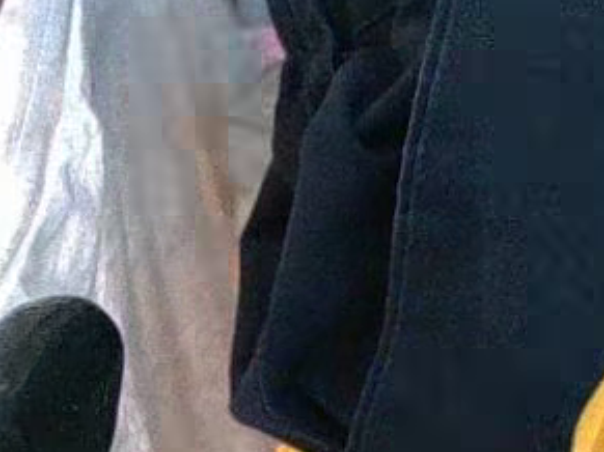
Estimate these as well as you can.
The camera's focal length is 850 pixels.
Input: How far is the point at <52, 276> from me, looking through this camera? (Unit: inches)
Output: ~7.6 inches
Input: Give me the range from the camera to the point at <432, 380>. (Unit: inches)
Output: ~6.2 inches
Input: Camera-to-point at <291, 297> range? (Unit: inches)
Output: ~7.3 inches
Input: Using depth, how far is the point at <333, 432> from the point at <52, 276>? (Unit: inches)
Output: ~2.8 inches
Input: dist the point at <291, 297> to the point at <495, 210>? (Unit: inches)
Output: ~2.1 inches
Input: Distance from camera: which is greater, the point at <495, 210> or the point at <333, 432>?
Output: the point at <333, 432>
